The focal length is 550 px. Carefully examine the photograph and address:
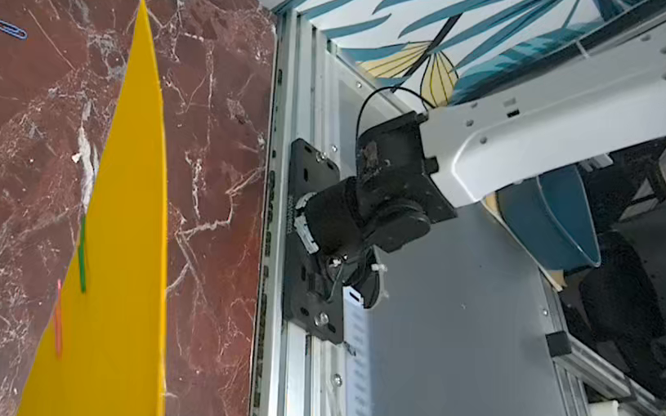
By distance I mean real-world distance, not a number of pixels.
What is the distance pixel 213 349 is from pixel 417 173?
20.9 centimetres

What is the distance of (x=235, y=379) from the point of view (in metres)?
0.448

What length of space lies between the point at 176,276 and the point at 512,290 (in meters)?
0.595

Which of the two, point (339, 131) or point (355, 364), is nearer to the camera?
point (355, 364)

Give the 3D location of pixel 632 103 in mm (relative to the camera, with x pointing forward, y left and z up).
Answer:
(437, -184, 69)

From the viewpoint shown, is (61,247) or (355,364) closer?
(61,247)

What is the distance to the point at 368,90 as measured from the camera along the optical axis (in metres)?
0.832

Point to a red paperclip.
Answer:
[58, 328]

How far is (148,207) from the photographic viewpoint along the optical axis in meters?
0.096

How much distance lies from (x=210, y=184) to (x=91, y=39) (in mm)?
166

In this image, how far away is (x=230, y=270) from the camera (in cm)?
48.3

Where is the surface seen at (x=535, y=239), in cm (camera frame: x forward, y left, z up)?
(98.3, -28.2, -3.6)

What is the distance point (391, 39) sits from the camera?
807mm

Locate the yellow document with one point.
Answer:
(105, 324)

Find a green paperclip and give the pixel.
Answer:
[82, 255]

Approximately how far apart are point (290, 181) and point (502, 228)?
483 millimetres

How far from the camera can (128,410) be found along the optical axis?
0.098 m

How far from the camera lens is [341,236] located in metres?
0.547

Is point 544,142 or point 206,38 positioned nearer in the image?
point 544,142

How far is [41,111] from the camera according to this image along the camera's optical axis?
1.224 feet
